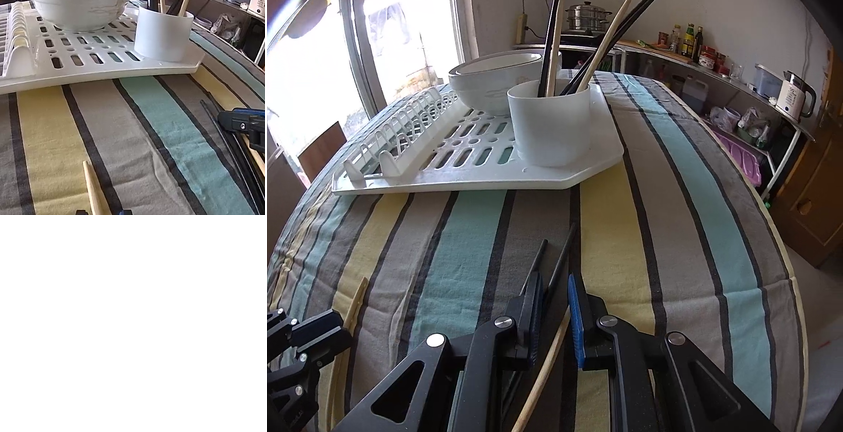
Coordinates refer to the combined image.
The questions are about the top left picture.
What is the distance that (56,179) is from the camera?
13.6 centimetres

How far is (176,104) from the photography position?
231 mm

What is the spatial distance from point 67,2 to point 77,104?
0.163 m

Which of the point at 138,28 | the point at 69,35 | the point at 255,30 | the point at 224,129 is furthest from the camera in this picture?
the point at 255,30

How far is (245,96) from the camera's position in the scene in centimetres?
29.2

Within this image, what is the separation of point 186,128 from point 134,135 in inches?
2.06

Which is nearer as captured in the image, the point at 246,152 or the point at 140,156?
the point at 140,156

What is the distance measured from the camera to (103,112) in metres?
0.198

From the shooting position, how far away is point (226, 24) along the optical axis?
1.457m

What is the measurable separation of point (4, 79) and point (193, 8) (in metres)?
1.666

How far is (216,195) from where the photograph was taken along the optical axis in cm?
15.1

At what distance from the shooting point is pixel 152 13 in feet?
0.820

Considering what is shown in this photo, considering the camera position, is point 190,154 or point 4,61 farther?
point 4,61

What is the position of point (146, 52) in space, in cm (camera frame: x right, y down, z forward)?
(1.8, -6.8, 28.0)

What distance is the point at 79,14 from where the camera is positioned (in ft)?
0.965

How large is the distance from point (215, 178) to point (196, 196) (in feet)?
0.091

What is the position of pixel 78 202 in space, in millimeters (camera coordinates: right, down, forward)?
(-32, 56, 127)
